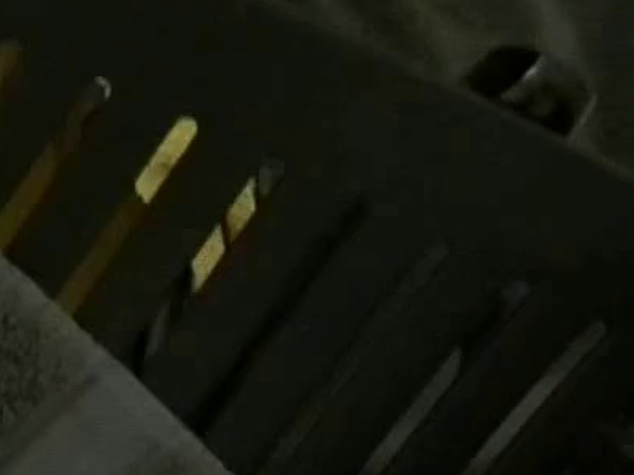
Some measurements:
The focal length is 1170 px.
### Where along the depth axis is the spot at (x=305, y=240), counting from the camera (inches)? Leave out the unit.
12.2

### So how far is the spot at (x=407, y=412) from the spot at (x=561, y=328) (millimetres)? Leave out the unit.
45

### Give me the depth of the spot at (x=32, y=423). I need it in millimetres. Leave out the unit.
289

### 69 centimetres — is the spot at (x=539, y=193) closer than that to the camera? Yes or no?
yes

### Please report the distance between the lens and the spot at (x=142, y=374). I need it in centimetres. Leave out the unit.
30.6

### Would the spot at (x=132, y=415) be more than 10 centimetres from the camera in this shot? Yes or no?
yes

